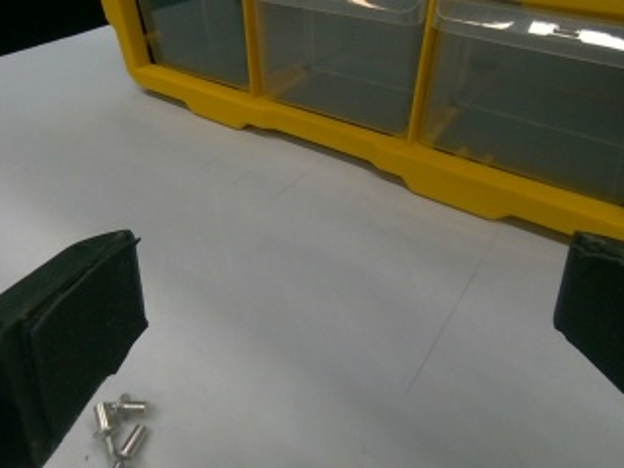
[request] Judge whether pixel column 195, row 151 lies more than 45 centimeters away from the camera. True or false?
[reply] false
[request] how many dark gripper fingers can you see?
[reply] there are two.
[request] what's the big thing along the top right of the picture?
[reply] it's a yellow-framed organizer with clear drawers.
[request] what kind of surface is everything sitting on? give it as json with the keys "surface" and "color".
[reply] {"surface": "flat tabletop", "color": "white"}
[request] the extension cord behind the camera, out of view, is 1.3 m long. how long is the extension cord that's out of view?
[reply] 1.3 m
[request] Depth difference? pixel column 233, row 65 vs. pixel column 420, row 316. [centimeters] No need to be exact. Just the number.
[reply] 11
